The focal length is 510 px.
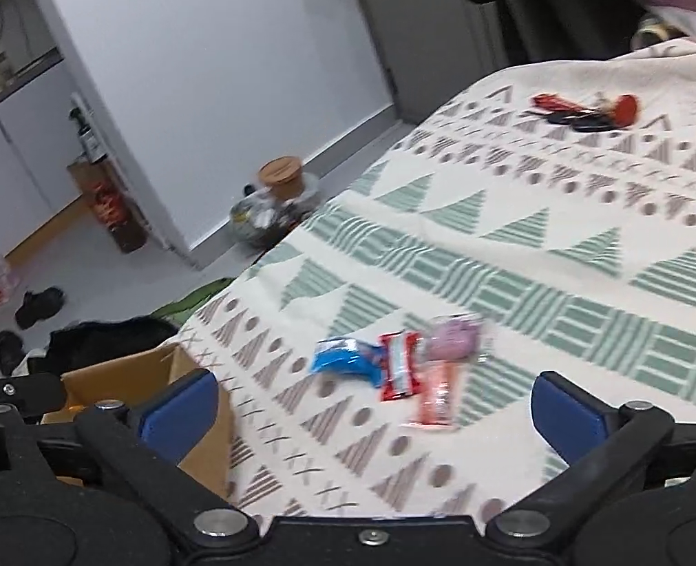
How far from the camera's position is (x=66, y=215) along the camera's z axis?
2.26 metres

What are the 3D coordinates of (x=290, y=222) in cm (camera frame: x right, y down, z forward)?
(-16.6, -17.3, 147.5)

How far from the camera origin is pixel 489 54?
134.4 centimetres

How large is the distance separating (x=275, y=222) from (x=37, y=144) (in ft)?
4.98

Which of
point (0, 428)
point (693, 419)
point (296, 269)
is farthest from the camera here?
point (296, 269)

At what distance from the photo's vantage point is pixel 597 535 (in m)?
0.05

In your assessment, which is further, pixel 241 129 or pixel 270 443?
pixel 241 129

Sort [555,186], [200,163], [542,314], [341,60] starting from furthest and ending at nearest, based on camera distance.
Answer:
[341,60]
[200,163]
[555,186]
[542,314]

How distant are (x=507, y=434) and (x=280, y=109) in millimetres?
1406

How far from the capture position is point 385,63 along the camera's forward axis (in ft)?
5.59

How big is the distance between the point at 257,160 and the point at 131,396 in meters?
1.22

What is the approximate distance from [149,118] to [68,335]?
2.068 ft

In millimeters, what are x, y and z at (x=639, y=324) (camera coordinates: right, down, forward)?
(219, 35, 343)

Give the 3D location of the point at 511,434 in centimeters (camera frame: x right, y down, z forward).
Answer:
(11.0, 10.5, 32.8)

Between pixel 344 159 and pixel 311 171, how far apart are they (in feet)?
0.46

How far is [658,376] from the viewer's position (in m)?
0.30

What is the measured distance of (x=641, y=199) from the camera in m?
0.44

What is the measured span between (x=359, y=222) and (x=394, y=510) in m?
0.35

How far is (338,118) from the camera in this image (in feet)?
5.52

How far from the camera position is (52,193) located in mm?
2204

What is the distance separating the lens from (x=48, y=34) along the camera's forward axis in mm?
2257

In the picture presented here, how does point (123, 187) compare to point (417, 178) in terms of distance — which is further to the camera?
point (123, 187)

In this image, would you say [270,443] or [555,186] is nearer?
[270,443]
